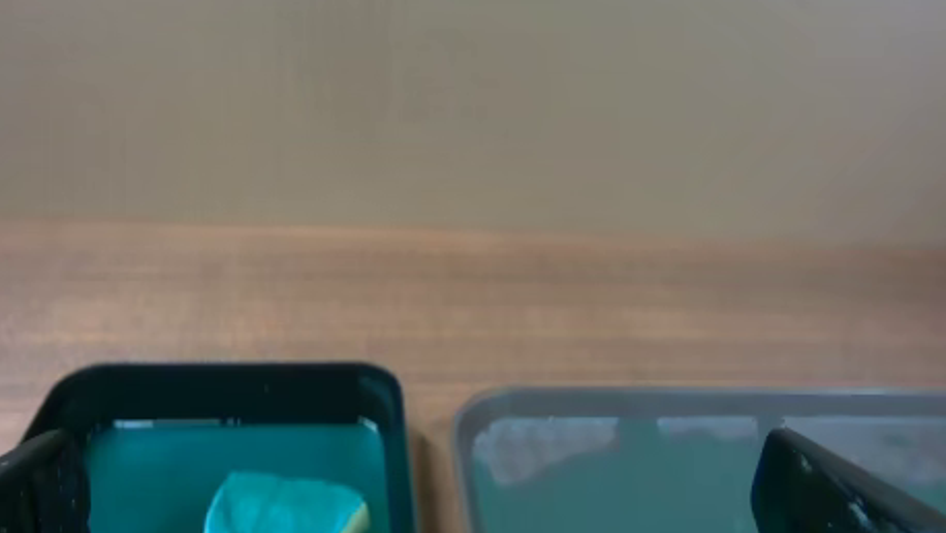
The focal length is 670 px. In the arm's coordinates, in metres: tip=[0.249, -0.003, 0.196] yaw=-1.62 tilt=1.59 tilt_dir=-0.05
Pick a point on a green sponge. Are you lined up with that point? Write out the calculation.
Green sponge: pixel (286, 525)
Going straight down, the gripper lands: below the image
Error right in the image ≈ -0.047 m
Error up in the image ≈ 0.138 m
Image right, in the arm's axes = (cos(yaw), sin(yaw)) = (cos(-1.62), sin(-1.62)) = (-0.049, -0.999)
Image up, in the arm's axes = (-sin(yaw), cos(yaw)) = (0.999, -0.049)
Move = error right × image right + error up × image up = -0.047 × (-0.049, -0.999) + 0.138 × (0.999, -0.049) = (0.140, 0.040) m
Goal = tip + move = (0.249, -0.003) + (0.140, 0.040) = (0.389, 0.037) m
Length of the move = √(0.140² + 0.040²) = 0.146 m
Lined up (within 0.02 m)? 0.146 ≥ 0.02, so no
